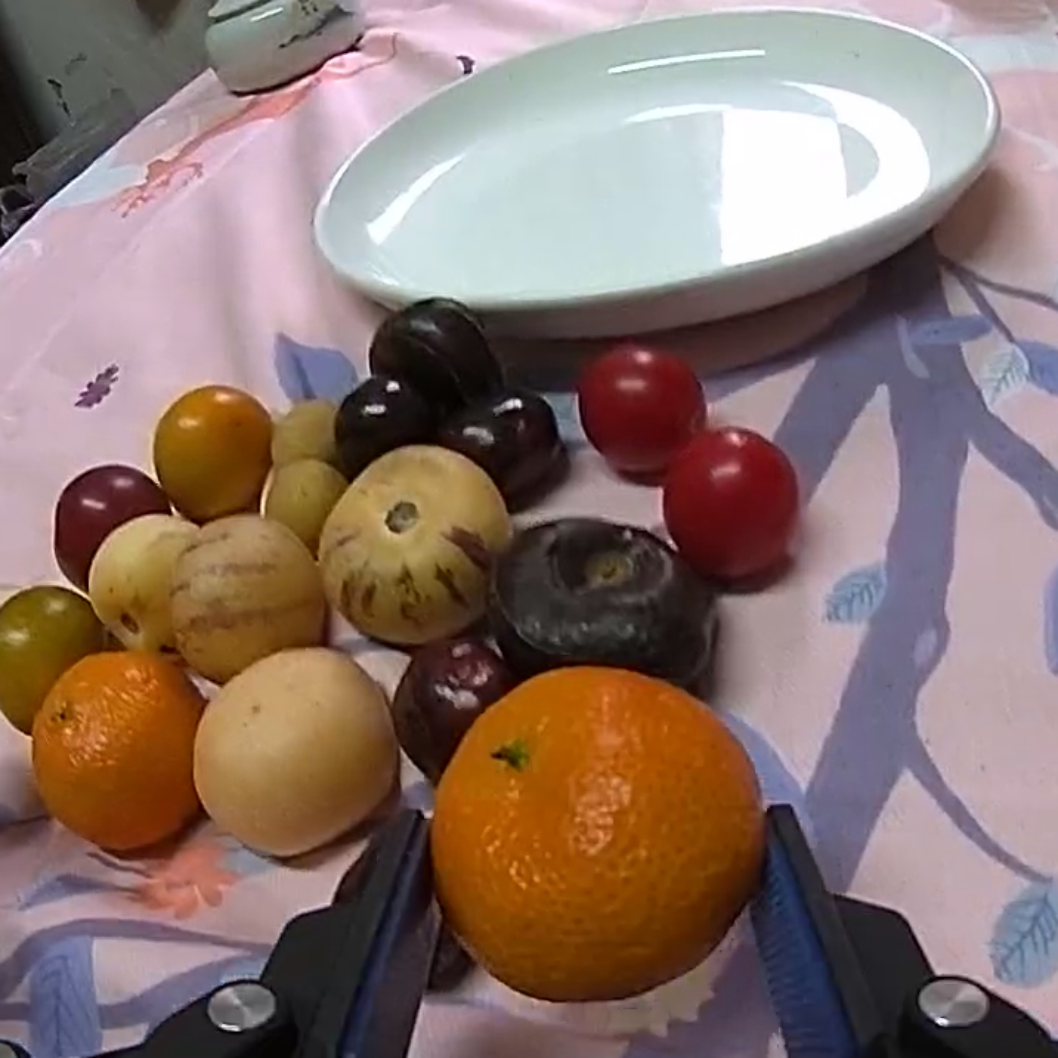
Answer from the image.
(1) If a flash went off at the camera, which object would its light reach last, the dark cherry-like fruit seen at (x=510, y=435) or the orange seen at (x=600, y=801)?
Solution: the dark cherry-like fruit
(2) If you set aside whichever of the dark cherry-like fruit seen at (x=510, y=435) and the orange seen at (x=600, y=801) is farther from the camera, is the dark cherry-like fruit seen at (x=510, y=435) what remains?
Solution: no
